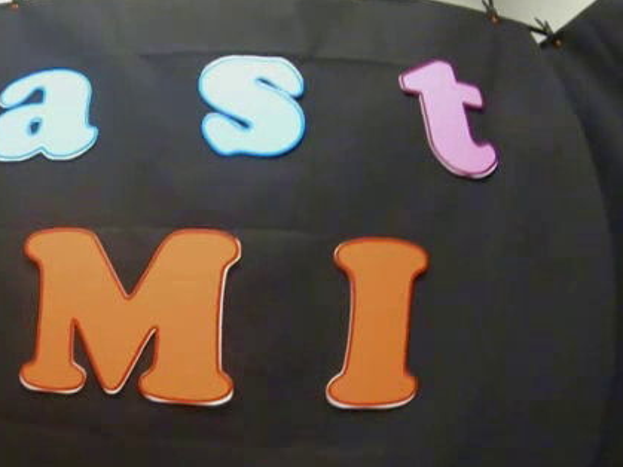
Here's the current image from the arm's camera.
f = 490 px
Need to know if the black cloth wall seen at <167, 457> is further from the camera than the point at <479, 252>. Answer yes or no.
no
What is the Euclidean distance between the black cloth wall seen at <167, 457> and the point at <188, 29>? (Unit: m) No need to be exact. Number only.
0.96
please estimate depth for the point at <400, 435>
(Unit: m) No need to be exact. Number only.
0.82
Roughly how much farther back than the point at <235, 424> is the point at <188, 29>? (Unit: m) No need to be exact. Number only.
0.17
The point at <348, 8> vs the point at <147, 222>: how much deeper into the scene is the first? (Unit: m) No need to be exact. Number only.
0.19
